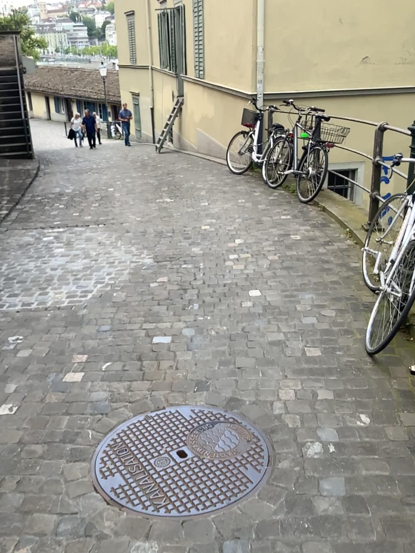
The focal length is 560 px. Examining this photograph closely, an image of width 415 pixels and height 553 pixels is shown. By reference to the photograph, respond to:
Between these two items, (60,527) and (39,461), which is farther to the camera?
(39,461)

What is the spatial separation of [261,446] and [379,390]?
693mm

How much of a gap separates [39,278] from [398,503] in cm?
334

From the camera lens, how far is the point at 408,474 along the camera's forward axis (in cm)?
208

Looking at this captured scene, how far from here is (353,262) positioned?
14.4 feet

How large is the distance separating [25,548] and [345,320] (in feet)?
7.28

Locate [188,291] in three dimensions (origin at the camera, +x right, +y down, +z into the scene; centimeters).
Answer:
(-14, 11, 403)

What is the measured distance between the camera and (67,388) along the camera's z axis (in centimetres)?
279

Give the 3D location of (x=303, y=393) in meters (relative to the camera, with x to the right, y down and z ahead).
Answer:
(0.45, 0.55, 2.64)

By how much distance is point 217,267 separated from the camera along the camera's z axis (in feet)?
14.7

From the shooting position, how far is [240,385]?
2.75 metres

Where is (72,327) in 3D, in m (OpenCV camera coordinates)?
(-0.85, 0.32, 3.52)

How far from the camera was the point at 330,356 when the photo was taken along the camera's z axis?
2.97 m

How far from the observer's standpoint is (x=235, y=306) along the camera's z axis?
371cm

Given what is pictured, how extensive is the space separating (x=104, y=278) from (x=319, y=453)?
262 cm

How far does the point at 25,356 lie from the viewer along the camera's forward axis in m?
3.15

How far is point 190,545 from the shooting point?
5.92 ft

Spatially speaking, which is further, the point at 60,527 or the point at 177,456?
the point at 177,456

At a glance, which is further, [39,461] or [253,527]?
[39,461]

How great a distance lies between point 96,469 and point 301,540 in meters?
0.82

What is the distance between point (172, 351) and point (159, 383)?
0.35 metres
